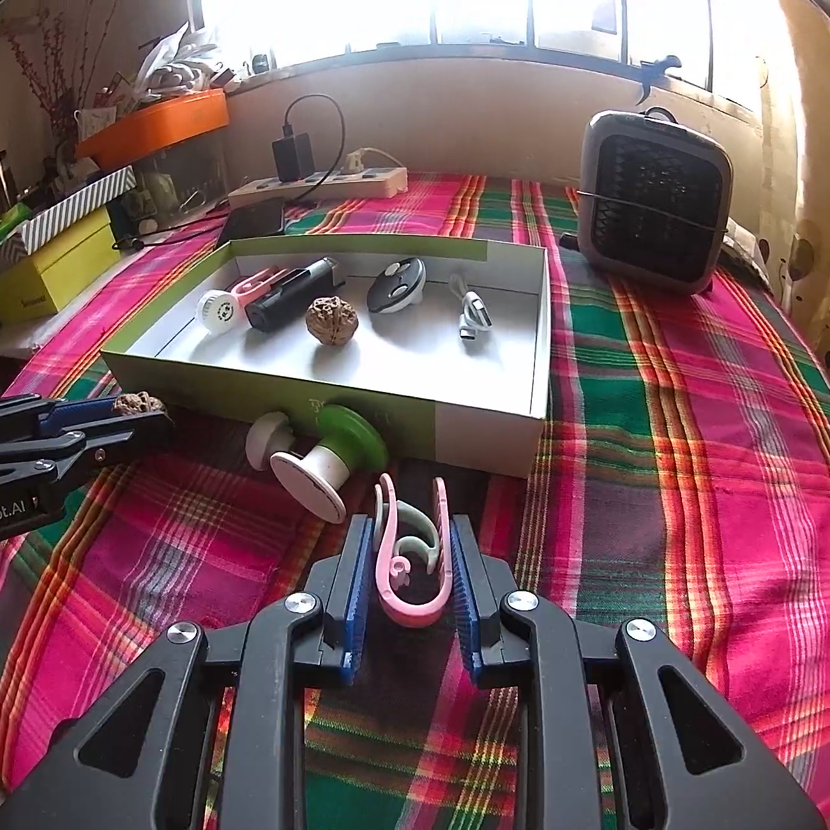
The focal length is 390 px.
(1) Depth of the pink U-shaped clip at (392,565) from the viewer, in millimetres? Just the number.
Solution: 102
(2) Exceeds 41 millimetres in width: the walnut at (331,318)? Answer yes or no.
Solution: No
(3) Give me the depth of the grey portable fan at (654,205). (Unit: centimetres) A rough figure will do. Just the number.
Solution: 20
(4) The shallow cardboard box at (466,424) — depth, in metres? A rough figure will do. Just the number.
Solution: 0.13
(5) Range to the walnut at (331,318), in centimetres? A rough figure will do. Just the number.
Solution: 19
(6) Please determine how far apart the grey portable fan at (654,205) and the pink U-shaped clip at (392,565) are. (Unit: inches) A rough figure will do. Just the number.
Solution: 11
